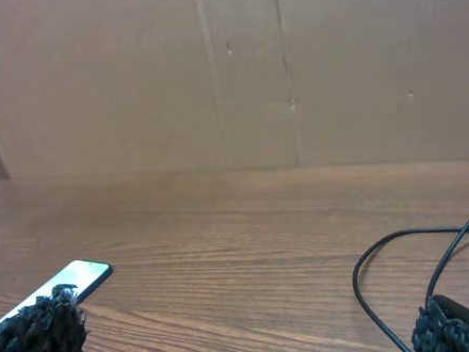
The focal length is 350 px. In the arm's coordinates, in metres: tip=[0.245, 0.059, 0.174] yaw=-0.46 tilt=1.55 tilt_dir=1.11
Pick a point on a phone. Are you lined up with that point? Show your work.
Phone: pixel (69, 281)
Where the gripper would land if it went straight down: below the image
Error right in the image ~ -0.281 m
Error up in the image ~ 0.272 m
Image right, in the arm's axes = (cos(yaw), sin(yaw)) = (cos(-0.46), sin(-0.46)) = (0.896, -0.444)
Image up, in the arm's axes = (-sin(yaw), cos(yaw)) = (0.444, 0.896)
Move = error right * image right + error up * image up = -0.281 * (0.896, -0.444) + 0.272 * (0.444, 0.896) = (-0.131, 0.368) m
Goal = tip + move = (0.245, 0.059) + (-0.131, 0.368) = (0.114, 0.427) m
Distance to move = sqrt((-0.131)**2 + 0.368**2) = 0.391 m
Lined up (within 0.02 m)? 0.391 >= 0.02, so no
